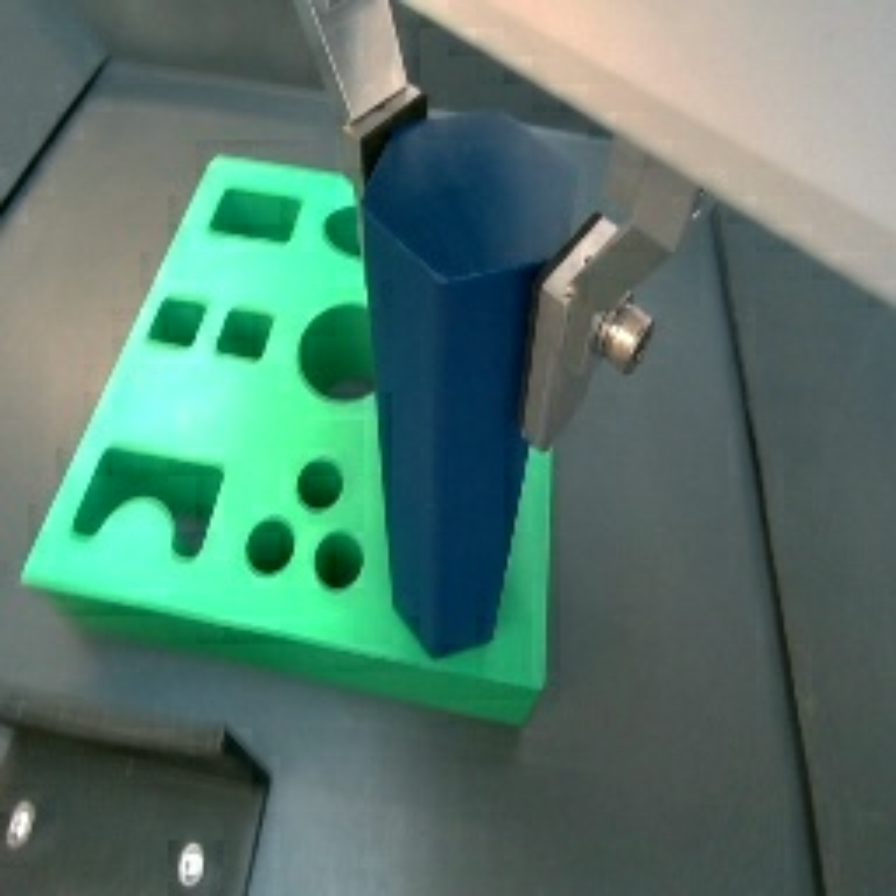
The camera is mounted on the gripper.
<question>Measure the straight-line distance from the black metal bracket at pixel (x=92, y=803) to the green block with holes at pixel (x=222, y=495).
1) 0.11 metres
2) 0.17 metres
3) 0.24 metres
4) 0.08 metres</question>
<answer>1</answer>
